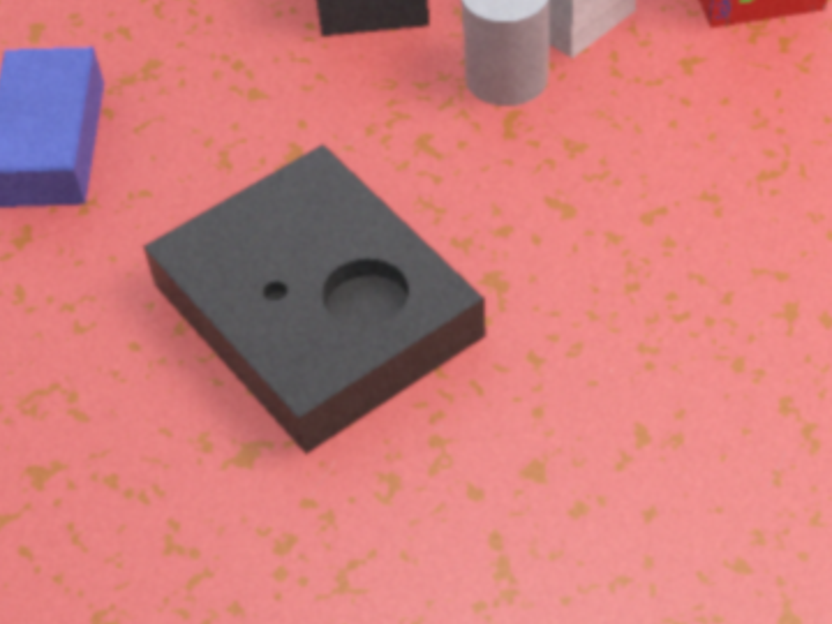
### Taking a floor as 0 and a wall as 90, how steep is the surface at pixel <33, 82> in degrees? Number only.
0

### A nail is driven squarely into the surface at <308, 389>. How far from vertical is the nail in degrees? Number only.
0

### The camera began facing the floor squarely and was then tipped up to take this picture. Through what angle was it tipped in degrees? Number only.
38

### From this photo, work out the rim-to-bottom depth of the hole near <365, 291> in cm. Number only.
1.0

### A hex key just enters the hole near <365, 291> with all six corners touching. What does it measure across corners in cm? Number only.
3.1

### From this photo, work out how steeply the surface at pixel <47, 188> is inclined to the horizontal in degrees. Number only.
90

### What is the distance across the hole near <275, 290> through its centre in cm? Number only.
0.9

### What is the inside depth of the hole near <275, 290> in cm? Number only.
0.6

